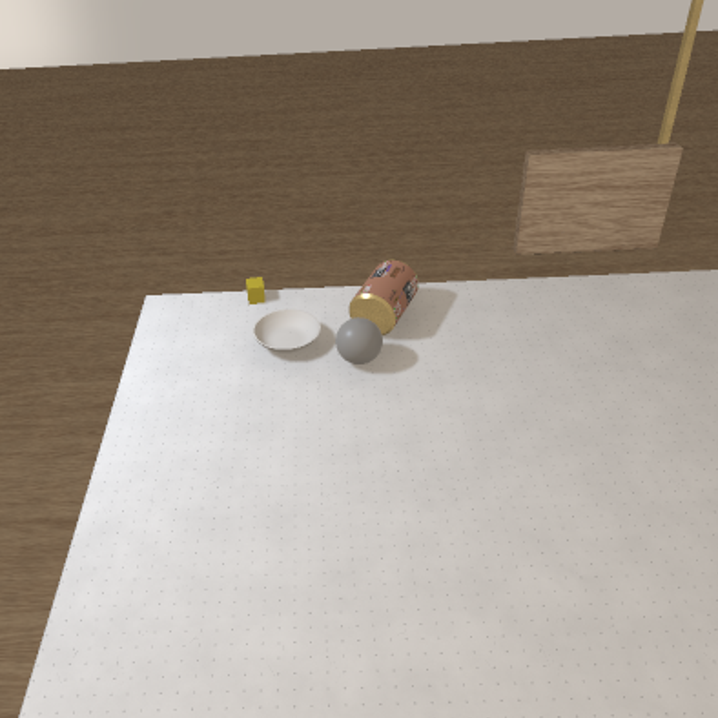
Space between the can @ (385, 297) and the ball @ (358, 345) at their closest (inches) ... 1
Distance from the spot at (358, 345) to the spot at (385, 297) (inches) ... 4
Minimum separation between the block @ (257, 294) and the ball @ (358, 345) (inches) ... 7
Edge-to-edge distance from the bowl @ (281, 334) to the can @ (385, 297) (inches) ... 2
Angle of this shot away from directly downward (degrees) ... 51
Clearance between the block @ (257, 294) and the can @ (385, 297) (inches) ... 6
